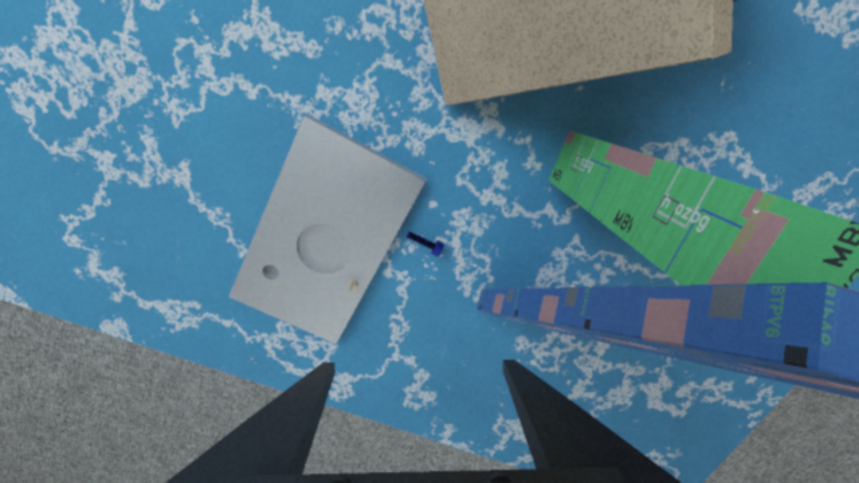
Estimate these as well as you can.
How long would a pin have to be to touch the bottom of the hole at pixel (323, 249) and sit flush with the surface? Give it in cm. 0.5 cm
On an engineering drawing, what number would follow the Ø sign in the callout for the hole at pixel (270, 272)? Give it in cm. 1.2 cm
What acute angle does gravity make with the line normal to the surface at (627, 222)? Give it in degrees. 90 deg
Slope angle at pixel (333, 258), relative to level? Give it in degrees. 0 deg
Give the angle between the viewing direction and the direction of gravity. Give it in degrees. 21 deg
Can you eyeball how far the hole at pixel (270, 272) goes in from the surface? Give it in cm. 0.7 cm
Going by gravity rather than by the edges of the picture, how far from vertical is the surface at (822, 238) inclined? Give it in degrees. 90 deg
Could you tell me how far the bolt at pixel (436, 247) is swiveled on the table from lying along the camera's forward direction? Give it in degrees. 64 deg
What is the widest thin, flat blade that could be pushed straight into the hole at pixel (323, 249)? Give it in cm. 3.9 cm
